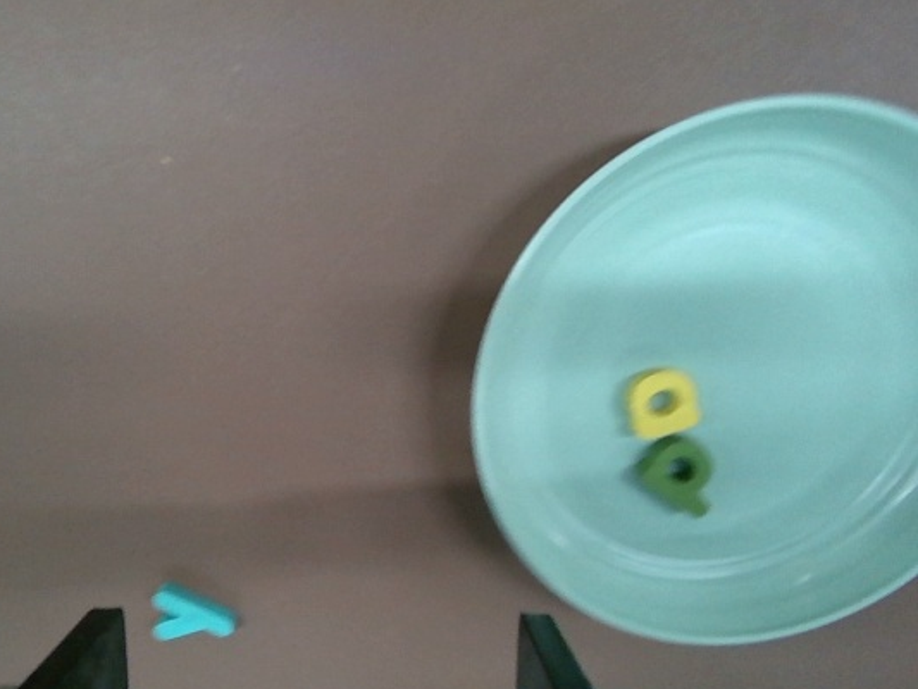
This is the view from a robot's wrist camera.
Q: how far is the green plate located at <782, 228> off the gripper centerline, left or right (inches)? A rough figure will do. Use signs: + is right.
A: 6
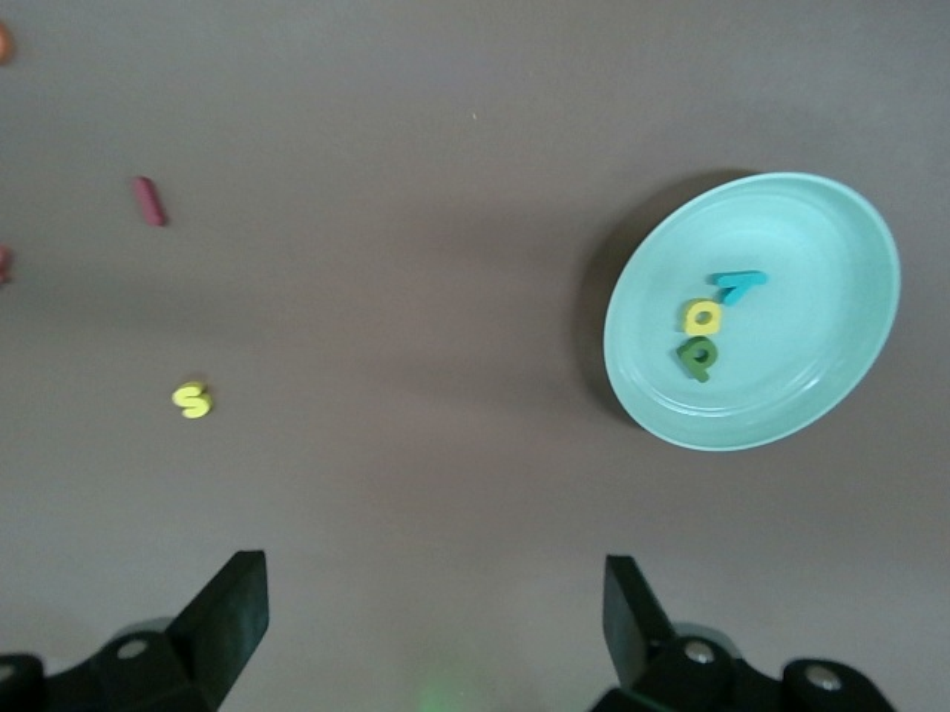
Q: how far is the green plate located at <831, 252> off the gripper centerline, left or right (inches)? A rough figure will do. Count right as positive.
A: 10
